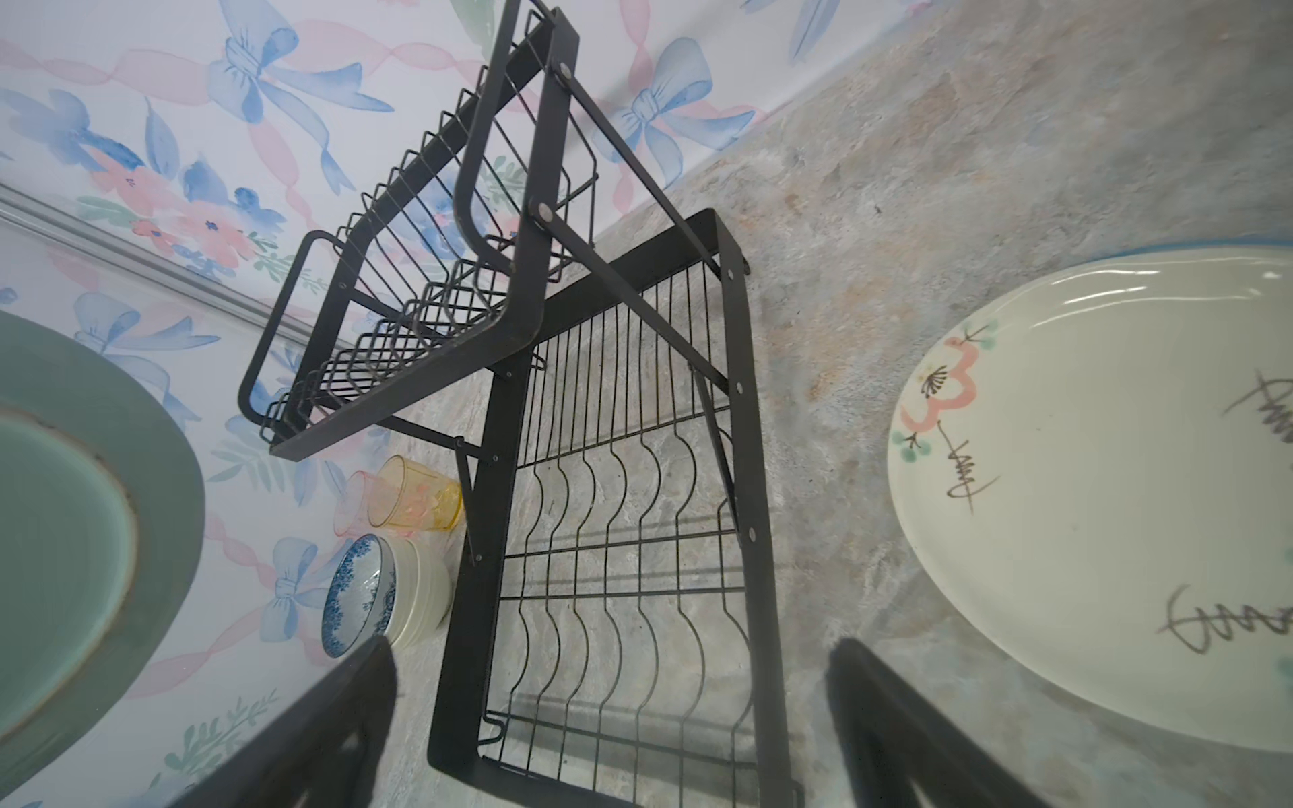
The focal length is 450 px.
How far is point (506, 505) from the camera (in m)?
0.495
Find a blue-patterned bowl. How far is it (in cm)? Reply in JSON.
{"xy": [355, 600], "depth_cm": 51.5}
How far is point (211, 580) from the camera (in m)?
0.638
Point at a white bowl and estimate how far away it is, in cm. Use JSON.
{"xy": [422, 594], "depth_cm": 48.0}
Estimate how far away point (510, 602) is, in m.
0.471
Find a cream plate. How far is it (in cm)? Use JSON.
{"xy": [1092, 503], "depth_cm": 22.1}
